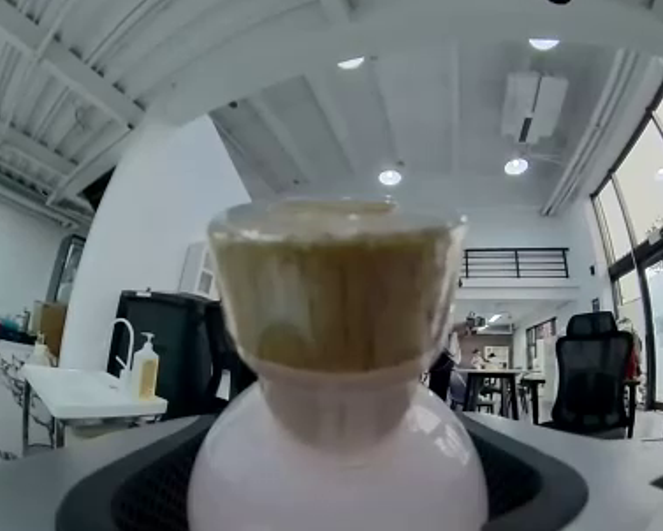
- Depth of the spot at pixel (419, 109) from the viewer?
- Around 4.80 m.
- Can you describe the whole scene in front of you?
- A clear glass holding a layered drink, brown on top and pale below, stands close to me in front of a black, mesh-like surface. Behind it is a bright, high-ceilinged room with white walls, ceiling lights and tall windows. A white counter with a curved tap and a pump bottle is on the left, and a black office chair is on the right.
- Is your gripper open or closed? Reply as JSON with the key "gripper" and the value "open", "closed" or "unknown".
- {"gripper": "unknown"}
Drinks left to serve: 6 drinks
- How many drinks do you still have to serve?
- I have 6 drinks left to serve.
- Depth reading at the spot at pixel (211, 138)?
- Roughly 3.24 m from the viewpoint.
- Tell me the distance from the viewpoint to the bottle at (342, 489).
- I'd estimate 0.05 m.
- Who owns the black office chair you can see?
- Can't tell from the photo.
